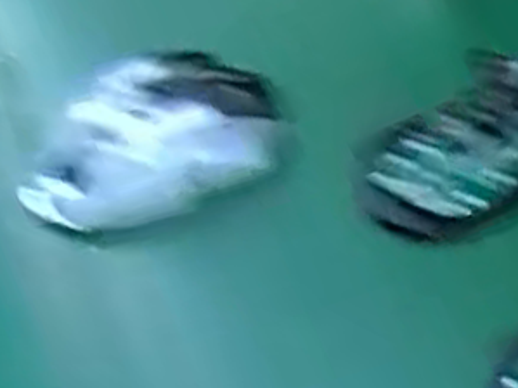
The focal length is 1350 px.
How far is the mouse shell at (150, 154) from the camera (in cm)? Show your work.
Endpoints: (16, 187), (276, 100)
Actual size ≈ 12.0 cm
Apparent size = √((276 - 16)² + (187 - 100)²) = 274 px
Distance from the camera = focal length · actual size / apparent size = 1350 · 12.0 / 274 = 59.1 cm
